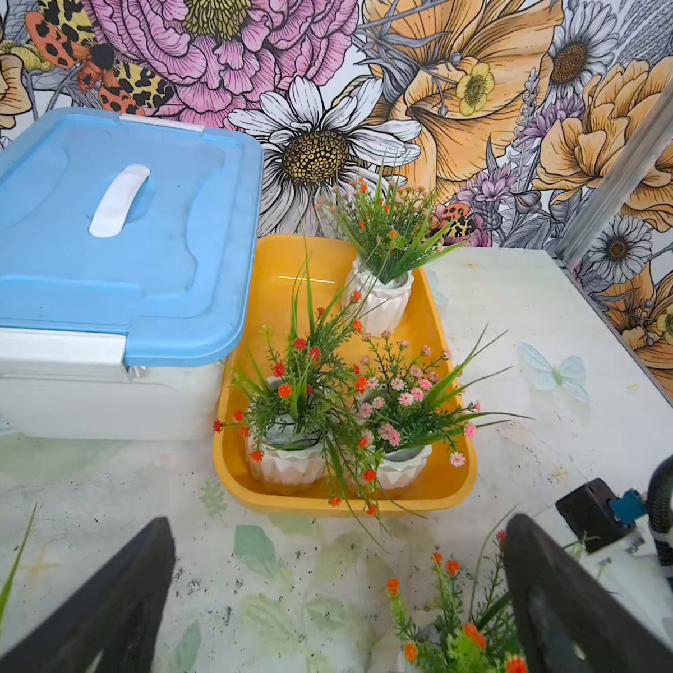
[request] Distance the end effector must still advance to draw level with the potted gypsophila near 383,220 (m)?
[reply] 0.410m
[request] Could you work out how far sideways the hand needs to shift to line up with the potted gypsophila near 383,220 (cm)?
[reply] 4.9cm to the right
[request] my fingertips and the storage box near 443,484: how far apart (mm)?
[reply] 305mm
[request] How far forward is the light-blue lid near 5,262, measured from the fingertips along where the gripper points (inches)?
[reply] 8.0in
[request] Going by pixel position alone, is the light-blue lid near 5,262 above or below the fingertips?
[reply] above
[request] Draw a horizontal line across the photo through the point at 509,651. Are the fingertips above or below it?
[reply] above
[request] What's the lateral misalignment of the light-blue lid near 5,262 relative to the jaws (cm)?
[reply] 24.7cm to the left
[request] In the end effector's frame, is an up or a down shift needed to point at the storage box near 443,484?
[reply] down
